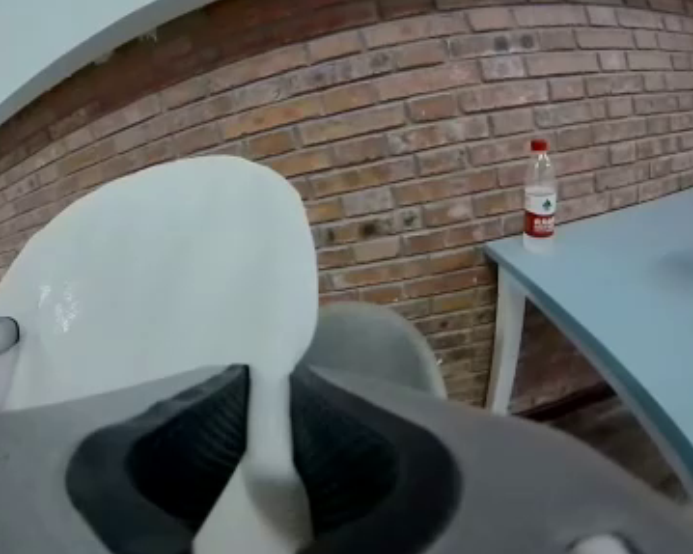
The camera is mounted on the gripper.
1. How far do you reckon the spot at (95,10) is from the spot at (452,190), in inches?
34.8
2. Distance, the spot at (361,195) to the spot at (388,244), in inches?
5.2
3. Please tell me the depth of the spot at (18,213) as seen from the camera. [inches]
23.1
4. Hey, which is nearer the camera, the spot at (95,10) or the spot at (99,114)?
spot at (95,10)
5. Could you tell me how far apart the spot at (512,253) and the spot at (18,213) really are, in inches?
58.7
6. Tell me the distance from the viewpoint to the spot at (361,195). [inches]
25.5
